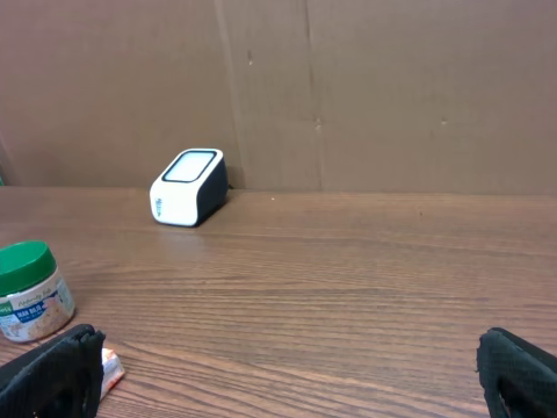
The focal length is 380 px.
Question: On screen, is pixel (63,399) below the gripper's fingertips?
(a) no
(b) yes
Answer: (b) yes

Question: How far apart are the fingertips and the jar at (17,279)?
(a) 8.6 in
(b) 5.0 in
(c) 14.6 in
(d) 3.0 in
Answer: (c) 14.6 in

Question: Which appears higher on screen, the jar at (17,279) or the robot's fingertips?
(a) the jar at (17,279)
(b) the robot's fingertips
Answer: (a) the jar at (17,279)

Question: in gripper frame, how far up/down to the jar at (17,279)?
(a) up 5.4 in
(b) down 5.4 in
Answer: (b) down 5.4 in

